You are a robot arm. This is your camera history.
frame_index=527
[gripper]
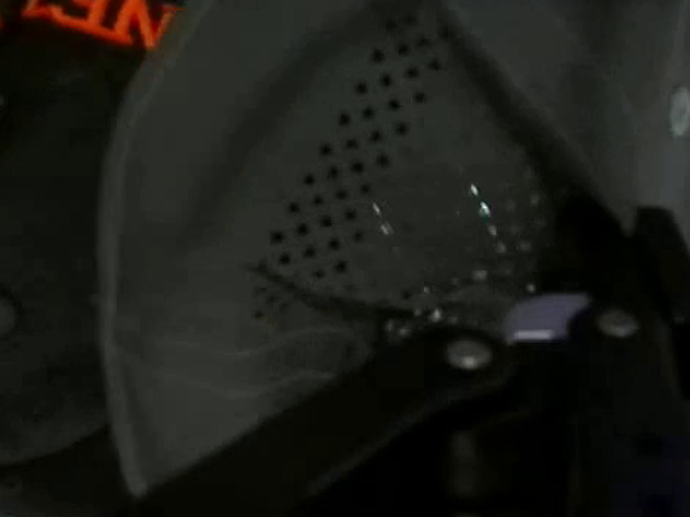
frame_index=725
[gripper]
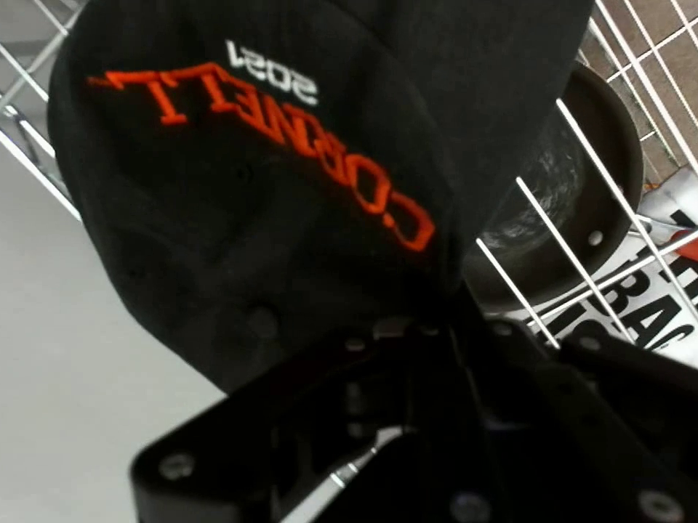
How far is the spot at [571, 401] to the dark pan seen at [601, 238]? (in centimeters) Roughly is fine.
44 cm

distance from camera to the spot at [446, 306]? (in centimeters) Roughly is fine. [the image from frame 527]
17 cm

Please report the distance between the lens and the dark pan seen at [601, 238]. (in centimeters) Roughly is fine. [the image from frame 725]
49 cm

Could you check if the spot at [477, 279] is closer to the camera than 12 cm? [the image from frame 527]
no

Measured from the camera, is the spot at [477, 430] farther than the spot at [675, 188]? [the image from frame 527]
no

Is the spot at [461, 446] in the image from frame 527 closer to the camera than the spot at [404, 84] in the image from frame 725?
yes

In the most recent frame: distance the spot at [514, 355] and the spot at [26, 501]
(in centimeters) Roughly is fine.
50 cm

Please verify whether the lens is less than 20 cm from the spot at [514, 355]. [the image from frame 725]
yes

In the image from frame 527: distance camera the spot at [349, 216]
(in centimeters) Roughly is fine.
18 cm

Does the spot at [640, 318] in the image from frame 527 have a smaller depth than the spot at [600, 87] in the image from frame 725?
yes

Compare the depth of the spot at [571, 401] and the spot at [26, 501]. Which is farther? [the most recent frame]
the spot at [26, 501]

